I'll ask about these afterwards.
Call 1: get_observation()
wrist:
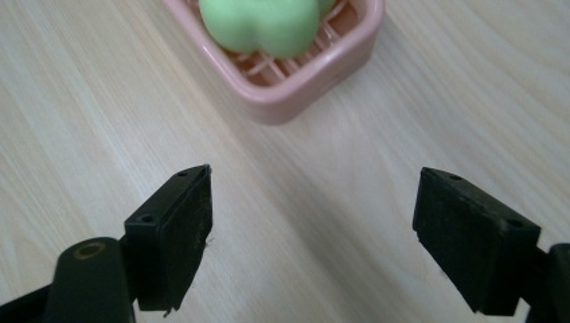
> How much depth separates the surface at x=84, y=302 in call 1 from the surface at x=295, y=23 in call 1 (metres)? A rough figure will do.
0.07m
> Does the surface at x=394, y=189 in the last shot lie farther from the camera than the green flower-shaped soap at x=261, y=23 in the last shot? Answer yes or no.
yes
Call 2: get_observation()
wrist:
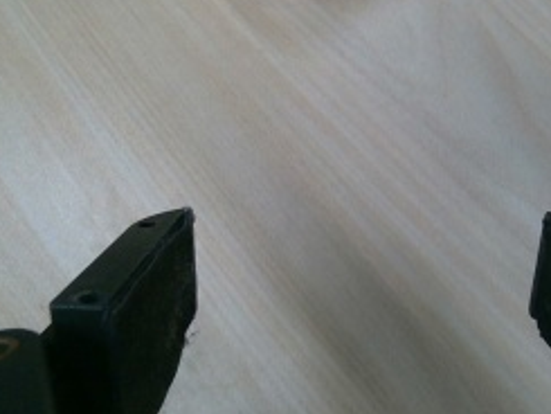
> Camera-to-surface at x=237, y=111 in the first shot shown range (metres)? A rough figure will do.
0.16m
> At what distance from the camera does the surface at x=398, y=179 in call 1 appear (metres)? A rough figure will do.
0.16m
